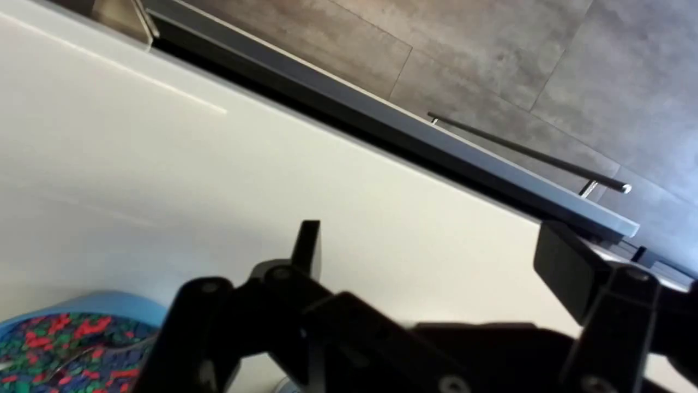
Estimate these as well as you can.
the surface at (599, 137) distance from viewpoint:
1.43 m
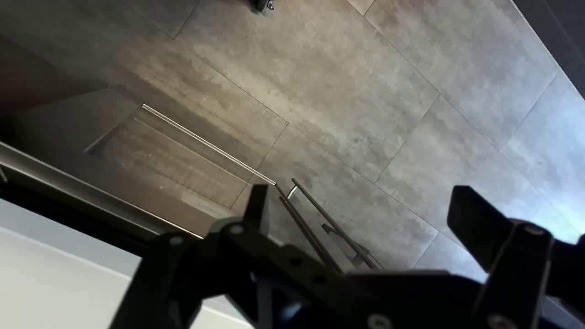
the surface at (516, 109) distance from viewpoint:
1.54 m
